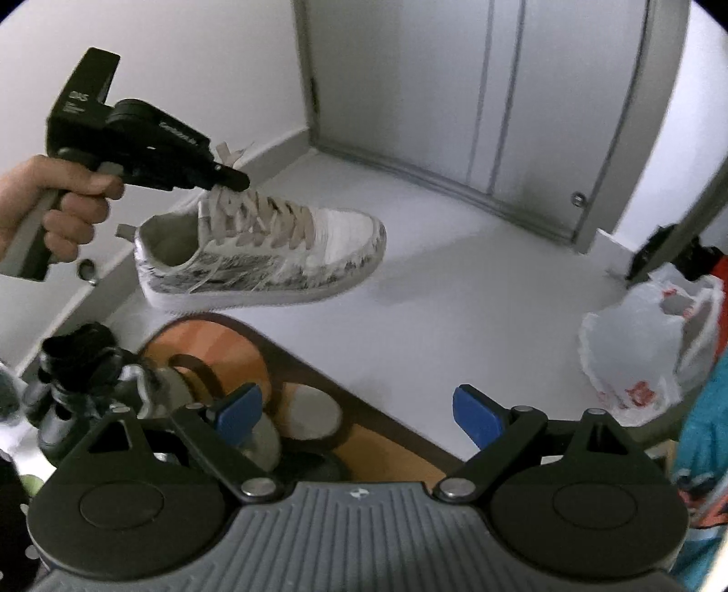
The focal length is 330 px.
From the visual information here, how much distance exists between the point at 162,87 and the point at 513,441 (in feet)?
2.320

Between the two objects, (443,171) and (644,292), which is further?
(443,171)

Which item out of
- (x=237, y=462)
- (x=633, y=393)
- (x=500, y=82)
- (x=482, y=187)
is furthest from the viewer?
(x=482, y=187)

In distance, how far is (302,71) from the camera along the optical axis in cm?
68.6

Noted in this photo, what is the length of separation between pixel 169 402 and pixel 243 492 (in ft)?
1.354

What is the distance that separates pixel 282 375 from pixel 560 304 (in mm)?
485

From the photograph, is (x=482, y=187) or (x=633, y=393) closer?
(x=633, y=393)

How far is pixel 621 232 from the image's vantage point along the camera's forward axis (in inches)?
20.13

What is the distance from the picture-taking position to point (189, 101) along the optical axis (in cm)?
51.6

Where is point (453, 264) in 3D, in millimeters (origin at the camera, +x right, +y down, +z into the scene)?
(169, -77, 593)

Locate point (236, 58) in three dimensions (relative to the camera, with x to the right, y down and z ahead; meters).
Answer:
(-0.259, -0.524, 0.537)

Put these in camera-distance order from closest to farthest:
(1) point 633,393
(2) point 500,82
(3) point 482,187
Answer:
1. (1) point 633,393
2. (2) point 500,82
3. (3) point 482,187

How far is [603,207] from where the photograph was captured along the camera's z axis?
0.509 m

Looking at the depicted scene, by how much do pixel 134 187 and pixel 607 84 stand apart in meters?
0.864

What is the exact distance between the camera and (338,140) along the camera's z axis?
31.98 inches

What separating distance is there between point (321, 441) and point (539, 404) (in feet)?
1.031

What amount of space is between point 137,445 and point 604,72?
67.3 centimetres

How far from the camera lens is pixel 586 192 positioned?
51.9cm

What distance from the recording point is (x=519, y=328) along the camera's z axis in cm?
50.8

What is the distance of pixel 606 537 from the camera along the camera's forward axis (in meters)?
0.035

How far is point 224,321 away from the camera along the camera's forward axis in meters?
0.536

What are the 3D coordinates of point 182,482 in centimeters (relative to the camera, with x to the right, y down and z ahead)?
(-3.5, 3.4, 5.4)

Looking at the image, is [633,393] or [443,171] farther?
[443,171]
